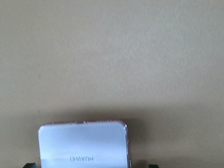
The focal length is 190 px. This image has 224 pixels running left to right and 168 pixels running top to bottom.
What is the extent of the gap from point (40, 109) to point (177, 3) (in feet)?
0.479

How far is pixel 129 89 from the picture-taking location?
161mm

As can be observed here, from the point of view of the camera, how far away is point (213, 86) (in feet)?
0.515

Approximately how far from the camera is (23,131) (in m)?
0.165

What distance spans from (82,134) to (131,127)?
42mm

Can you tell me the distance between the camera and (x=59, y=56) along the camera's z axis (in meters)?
0.164

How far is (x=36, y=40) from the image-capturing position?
0.543ft

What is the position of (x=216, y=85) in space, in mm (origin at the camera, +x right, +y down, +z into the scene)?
(85, 1, 157)

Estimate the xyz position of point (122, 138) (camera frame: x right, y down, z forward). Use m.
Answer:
(0.008, 0.042, 0.144)

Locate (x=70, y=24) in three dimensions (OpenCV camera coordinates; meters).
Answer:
(-0.036, -0.051, 0.164)

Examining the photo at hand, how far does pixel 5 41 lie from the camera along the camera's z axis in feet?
0.548

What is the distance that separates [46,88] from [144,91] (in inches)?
3.33

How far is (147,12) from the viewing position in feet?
0.529

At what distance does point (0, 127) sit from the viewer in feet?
0.544

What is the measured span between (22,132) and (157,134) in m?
0.120

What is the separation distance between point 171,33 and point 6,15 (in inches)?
5.66

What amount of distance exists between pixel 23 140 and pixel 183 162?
5.57 inches

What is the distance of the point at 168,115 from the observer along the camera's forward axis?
0.159 m
